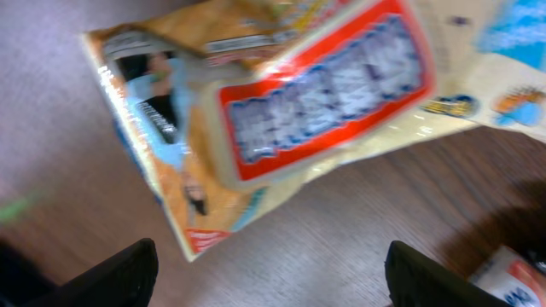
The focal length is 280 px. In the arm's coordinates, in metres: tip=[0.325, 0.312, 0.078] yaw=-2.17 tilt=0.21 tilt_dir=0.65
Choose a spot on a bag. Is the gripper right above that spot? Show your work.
Bag: at (281, 111)
Where the gripper would land: (298, 160)
Error right in the picture ≈ -0.004 m
Error up in the picture ≈ 0.040 m
Picture right, in the arm's axes = (cos(yaw), sin(yaw)) = (cos(-2.17), sin(-2.17)) = (-0.564, -0.826)
Picture up, in the arm's axes = (-sin(yaw), cos(yaw)) = (0.826, -0.564)
Move = error right × picture right + error up × picture up = -0.004 × (-0.564, -0.826) + 0.040 × (0.826, -0.564) = (0.035, -0.019) m
Goal = tip + move = (0.325, 0.312) + (0.035, -0.019) = (0.360, 0.293) m
Distance to move = √(0.035² + (-0.019)²) = 0.040 m
Lined up (within 0.02 m)? 0.040 ≥ 0.02, so no
